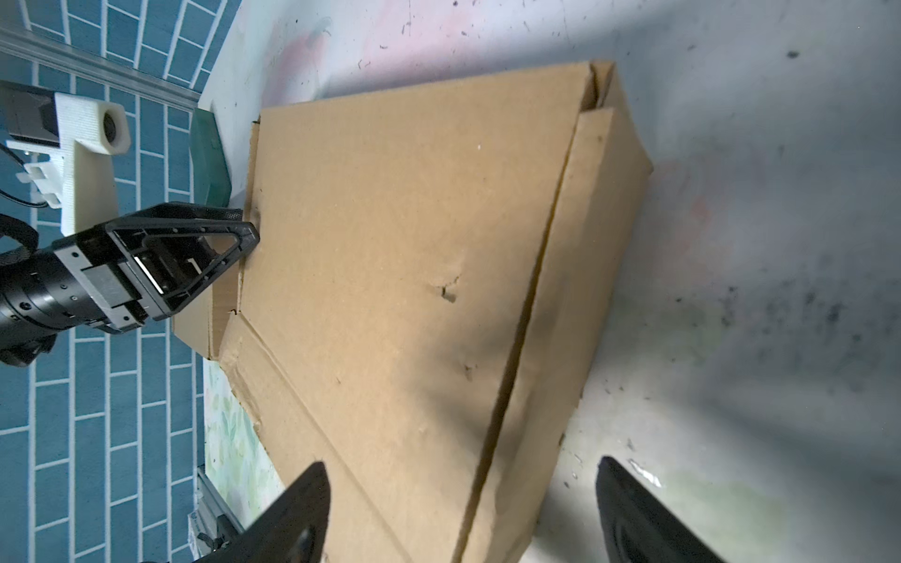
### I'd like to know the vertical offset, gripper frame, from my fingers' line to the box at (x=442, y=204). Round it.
Up by 6 cm

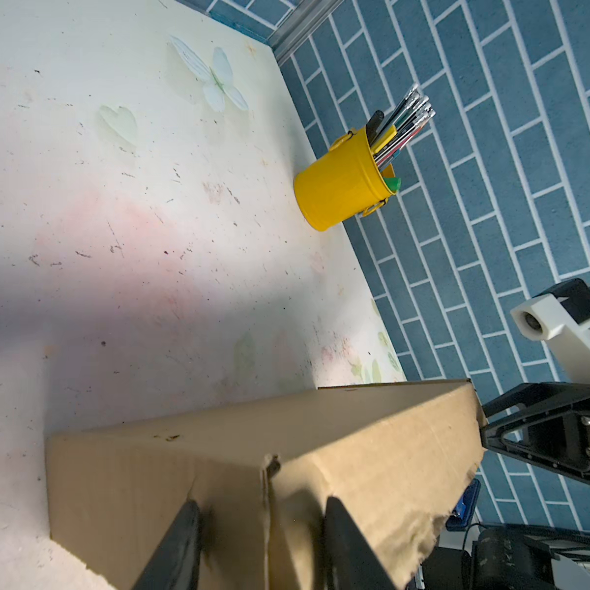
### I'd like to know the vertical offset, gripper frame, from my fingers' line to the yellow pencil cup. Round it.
Up by 4 cm

